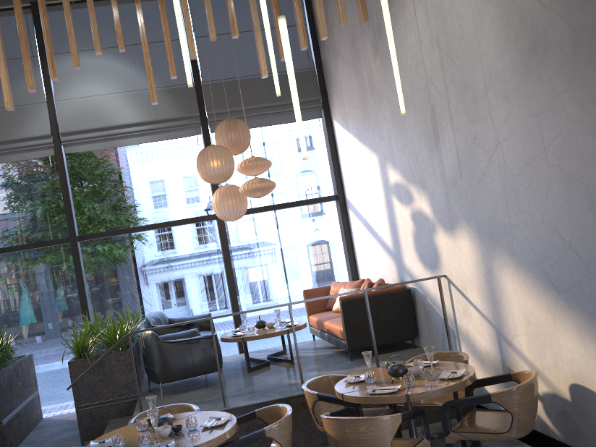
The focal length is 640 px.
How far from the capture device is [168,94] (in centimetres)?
916

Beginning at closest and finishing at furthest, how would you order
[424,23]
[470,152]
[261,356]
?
[470,152] < [424,23] < [261,356]

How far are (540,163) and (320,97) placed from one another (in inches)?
210

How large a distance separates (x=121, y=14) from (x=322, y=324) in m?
5.21

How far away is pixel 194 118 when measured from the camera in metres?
9.20

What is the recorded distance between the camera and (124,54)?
358 inches

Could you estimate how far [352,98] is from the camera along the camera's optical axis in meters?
8.45

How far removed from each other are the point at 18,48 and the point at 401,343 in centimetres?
653

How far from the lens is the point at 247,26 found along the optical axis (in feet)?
31.1

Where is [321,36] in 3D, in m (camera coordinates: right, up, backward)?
(0.24, 1.95, -6.78)

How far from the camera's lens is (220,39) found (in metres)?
9.38

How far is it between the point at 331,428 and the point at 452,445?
924mm

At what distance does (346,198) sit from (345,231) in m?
0.49

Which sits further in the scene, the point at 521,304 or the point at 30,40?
the point at 30,40

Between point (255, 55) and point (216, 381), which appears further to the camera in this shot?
point (255, 55)

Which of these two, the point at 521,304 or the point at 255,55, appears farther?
the point at 255,55

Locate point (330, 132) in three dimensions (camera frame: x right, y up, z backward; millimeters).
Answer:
(472, 1339, -9559)

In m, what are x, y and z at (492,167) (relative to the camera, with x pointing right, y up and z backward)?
(1.55, 0.44, -5.20)

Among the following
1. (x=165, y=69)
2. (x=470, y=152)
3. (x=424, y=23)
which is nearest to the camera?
(x=470, y=152)

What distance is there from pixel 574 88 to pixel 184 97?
20.3 feet

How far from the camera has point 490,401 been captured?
436 centimetres

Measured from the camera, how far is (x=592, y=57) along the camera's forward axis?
388 centimetres

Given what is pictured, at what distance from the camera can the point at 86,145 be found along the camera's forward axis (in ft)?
29.3
